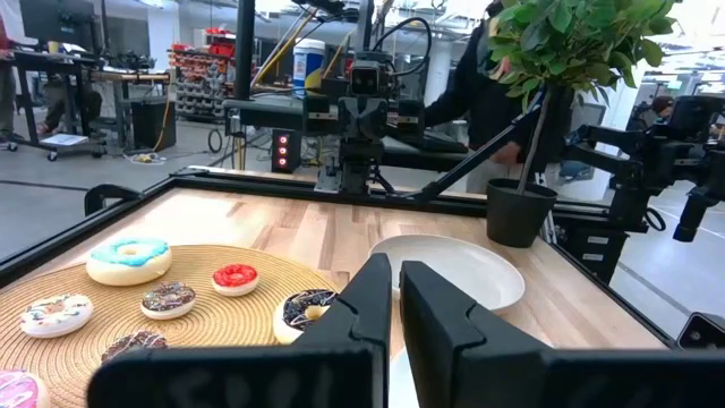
nearest fingertip candidate the pale donut located at (x=127, y=262) vs the dark chocolate donut located at (x=315, y=296) ... The dark chocolate donut
the light blue donut located at (x=107, y=254) approach-axis distance ahead of gripper ... 0.286 m
sideways alignment to the light blue donut located at (x=107, y=254) ... 0.316 m to the left
